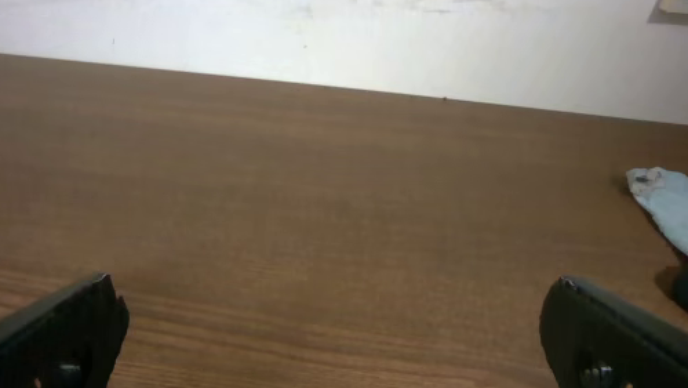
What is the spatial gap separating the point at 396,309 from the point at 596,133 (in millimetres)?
415

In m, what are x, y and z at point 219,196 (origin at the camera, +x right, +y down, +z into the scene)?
(-0.111, 0.002, 0.396)

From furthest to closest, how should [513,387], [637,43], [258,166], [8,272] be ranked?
[637,43], [258,166], [8,272], [513,387]

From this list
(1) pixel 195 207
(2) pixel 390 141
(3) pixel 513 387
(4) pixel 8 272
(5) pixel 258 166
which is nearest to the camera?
(3) pixel 513 387

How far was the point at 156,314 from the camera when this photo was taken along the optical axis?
29.1cm

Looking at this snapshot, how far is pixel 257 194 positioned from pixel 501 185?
24.1cm

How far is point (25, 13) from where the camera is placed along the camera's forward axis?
576mm

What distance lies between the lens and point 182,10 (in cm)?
56.5

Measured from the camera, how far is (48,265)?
314 millimetres

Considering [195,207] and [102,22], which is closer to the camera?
[195,207]

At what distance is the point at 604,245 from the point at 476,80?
290 mm

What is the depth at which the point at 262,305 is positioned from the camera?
30.5cm

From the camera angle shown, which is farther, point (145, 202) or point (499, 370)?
point (145, 202)

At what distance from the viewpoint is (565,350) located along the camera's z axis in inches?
3.62

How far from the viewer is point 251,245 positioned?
351 millimetres

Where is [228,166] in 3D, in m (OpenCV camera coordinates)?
(-0.114, -0.027, 0.436)

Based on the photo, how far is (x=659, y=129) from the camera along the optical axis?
0.60 metres

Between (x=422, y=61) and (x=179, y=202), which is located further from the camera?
(x=422, y=61)

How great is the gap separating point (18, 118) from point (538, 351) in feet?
1.80

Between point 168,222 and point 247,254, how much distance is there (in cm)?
7.6

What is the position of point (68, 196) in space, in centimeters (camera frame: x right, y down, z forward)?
(-23.7, 0.2, 37.6)

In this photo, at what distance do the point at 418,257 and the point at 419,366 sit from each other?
96mm

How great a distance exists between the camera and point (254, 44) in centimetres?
58.8
